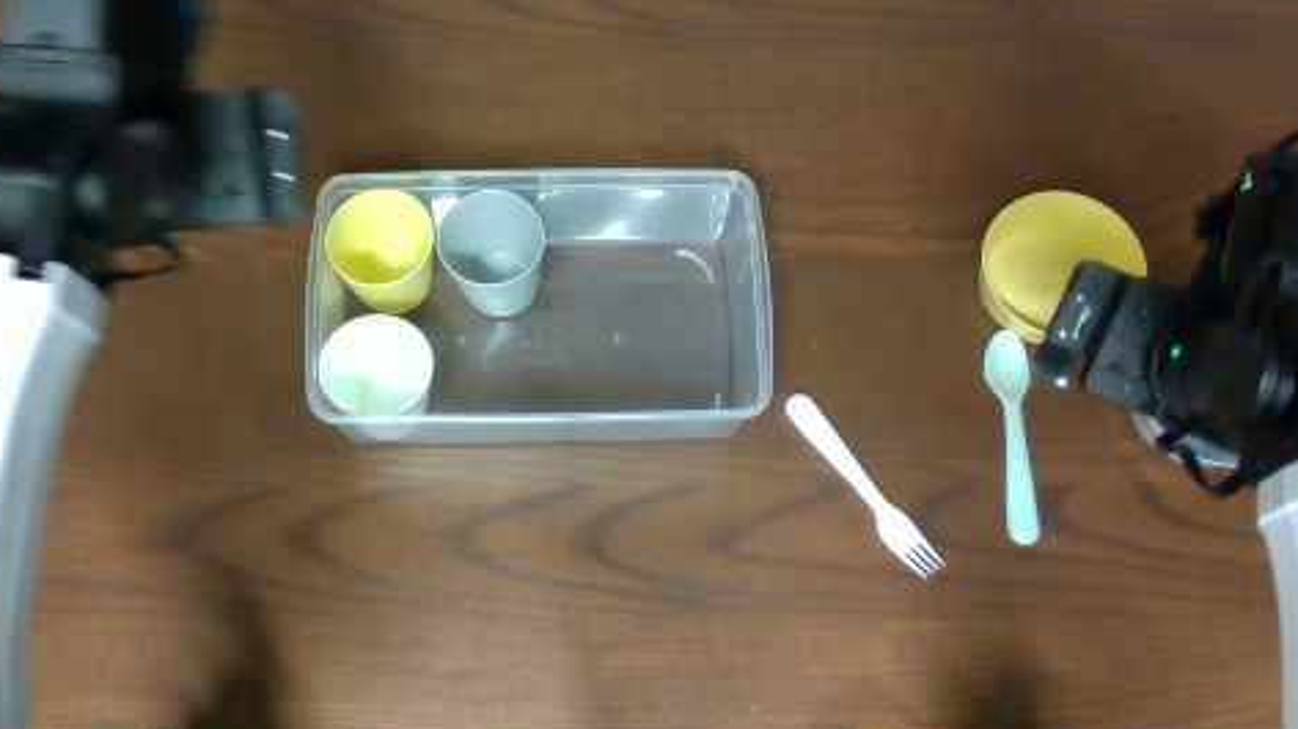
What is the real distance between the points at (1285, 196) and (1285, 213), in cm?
0.7
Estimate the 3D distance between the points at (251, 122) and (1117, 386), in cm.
45.8
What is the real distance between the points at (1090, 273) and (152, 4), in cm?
48.7
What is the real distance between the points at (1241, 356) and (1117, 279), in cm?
17.7
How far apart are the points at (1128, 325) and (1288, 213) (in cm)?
12.0
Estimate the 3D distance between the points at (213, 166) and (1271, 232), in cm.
48.1
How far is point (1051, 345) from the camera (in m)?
0.676
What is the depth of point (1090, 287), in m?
0.665
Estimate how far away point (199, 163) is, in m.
0.592
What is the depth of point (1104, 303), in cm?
66.5
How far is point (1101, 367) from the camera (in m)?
0.647
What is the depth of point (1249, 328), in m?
0.548
